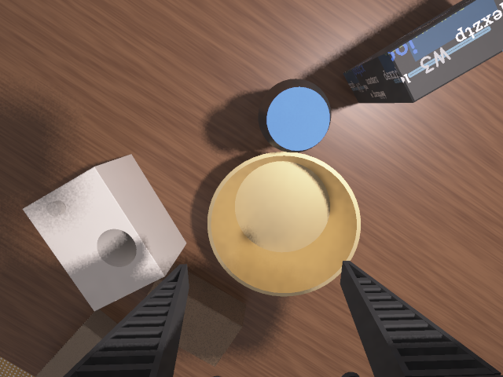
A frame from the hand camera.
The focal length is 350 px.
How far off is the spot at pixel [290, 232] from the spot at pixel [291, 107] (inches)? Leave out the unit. 6.4
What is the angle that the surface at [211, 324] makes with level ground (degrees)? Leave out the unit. 0
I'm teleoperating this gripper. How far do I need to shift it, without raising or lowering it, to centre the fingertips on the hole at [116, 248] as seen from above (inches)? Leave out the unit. 4.6
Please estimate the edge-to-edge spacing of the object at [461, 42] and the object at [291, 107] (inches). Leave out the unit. 1.2
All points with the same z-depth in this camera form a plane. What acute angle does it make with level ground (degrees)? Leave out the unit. 14
